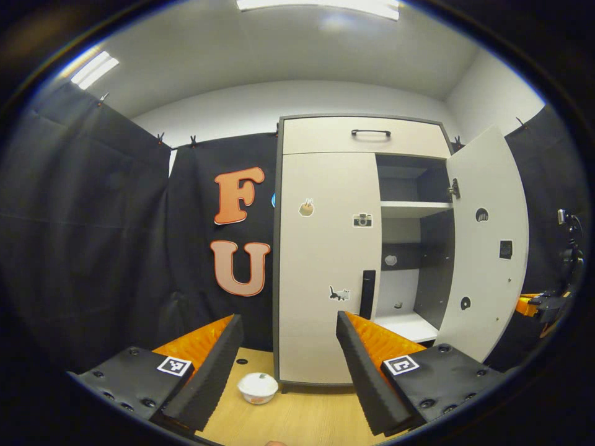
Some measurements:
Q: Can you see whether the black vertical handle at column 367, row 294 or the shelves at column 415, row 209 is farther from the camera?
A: The shelves
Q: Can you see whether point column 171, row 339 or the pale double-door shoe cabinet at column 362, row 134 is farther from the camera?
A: Point column 171, row 339
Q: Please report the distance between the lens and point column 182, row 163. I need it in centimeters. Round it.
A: 110 centimeters
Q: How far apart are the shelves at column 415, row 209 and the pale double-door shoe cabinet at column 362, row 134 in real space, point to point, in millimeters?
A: 301 millimeters
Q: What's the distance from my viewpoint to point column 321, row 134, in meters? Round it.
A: 0.52 meters
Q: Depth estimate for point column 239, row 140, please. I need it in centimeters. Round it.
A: 113 centimeters
